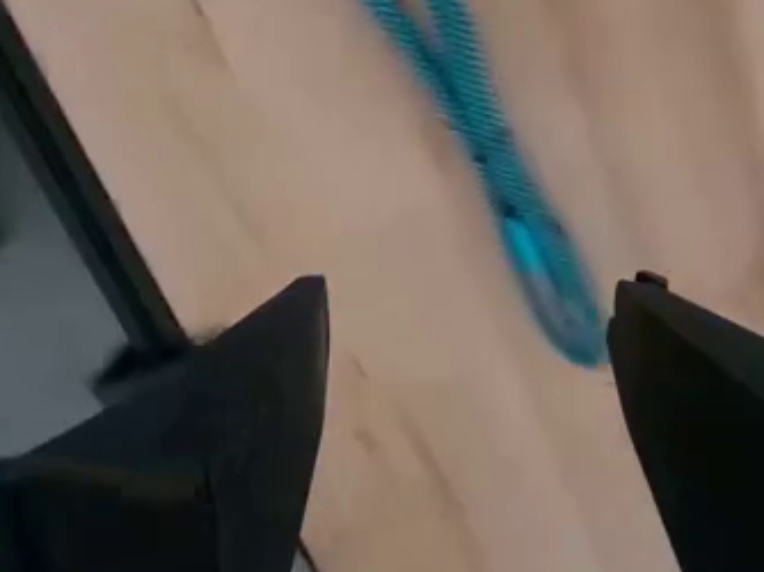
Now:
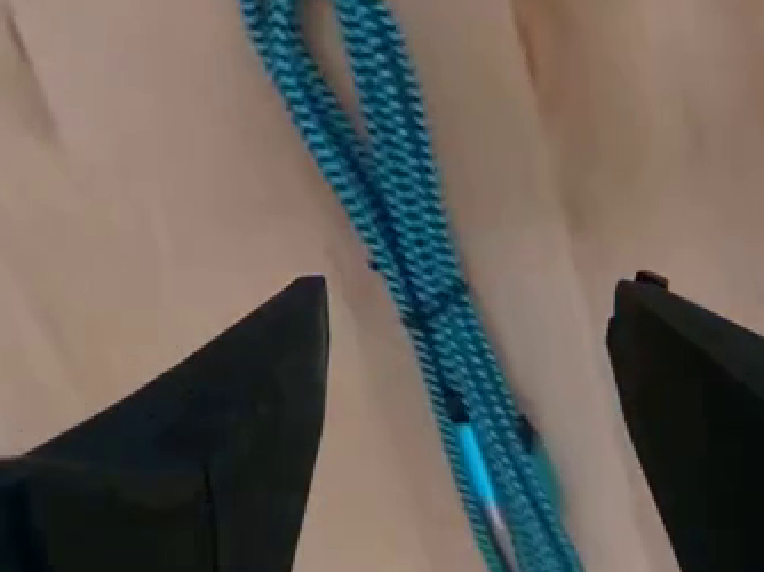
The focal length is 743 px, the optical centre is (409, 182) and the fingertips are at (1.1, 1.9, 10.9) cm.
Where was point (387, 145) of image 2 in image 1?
[453, 46]
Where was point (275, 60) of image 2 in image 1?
out of view
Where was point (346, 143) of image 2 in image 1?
[424, 45]
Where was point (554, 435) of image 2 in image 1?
[575, 228]
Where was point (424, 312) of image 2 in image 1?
[484, 152]
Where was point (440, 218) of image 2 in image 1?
[490, 89]
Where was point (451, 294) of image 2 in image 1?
[502, 138]
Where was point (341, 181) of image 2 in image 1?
[426, 70]
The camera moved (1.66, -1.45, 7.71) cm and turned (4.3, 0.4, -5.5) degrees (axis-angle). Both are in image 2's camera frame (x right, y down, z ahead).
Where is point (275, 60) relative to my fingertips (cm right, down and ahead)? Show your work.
In image 1: out of view, so can't triangulate
Depth ≈ 13.5 cm
Right of the camera = (x - centre x) · depth / focal length = (275 - 409) · 13.5 / 743 = -2.4 cm
Down from the camera = (y - centre y) · depth / focal length = (60 - 182) · 13.5 / 743 = -2.2 cm
From the fingertips = (right, down, depth) - fingertips = (-2.4, -2.2, 13.5) - (1.1, 1.9, 10.9) = (-3.5, -4.1, 2.6) cm
Between the fingers? no
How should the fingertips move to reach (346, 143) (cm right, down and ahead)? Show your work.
In image 1: (424, 45)
Lens distortion: small
With the camera's turn undone = (424, 45) rotated by (-4.3, -0.4, 5.5) degrees = (429, 104)
Parallax in x = 429 - 346 = 83 px
Pixels from centre = 429 - 409 = 20 px
Depth = (focal length · move right - pixels from centre · move ahead) / parallax = (743 · 1.66 - 20 · 7.71) / 83 = (1233.38 - 154.2) / 83 = 1079.18 / 83 = 13.0 cm
Right of the camera = (x - centre x) · depth / focal length = (346 - 409) · 13.0 / 743 = -1.1 cm
Down from the camera = (y - centre y) · depth / focal length = (143 - 182) · 13.0 / 743 = -0.7 cm
From the fingertips = (right, down, depth) - fingertips = (-1.1, -0.7, 13.0) - (1.1, 1.9, 10.9) = (-2.2, -2.6, 2.1) cm
Between the fingers? no
